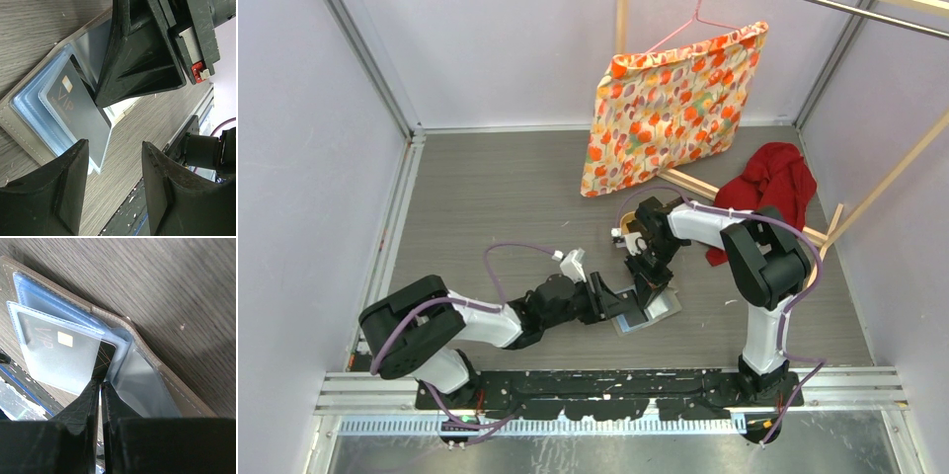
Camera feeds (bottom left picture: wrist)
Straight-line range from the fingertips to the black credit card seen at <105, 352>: 4.4 cm.
